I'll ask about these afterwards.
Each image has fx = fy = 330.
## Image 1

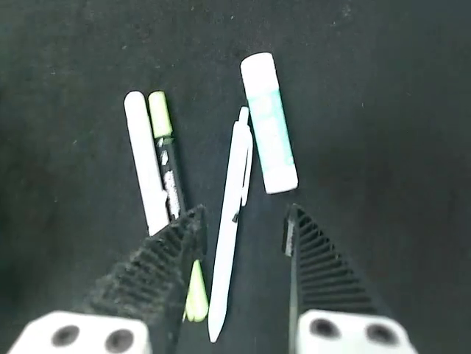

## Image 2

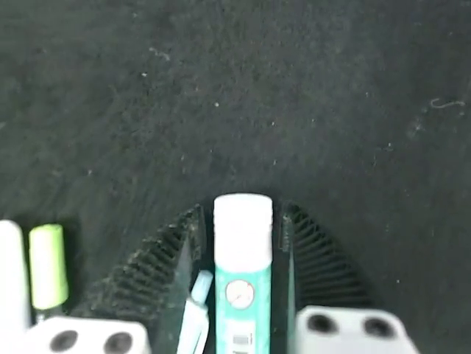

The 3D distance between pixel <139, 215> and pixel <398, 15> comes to 4.7 inches.
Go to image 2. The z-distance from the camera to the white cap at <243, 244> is 4.8 inches.
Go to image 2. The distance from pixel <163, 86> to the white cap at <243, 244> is 2.5 inches.
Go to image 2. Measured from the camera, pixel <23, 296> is 4.6 inches away.
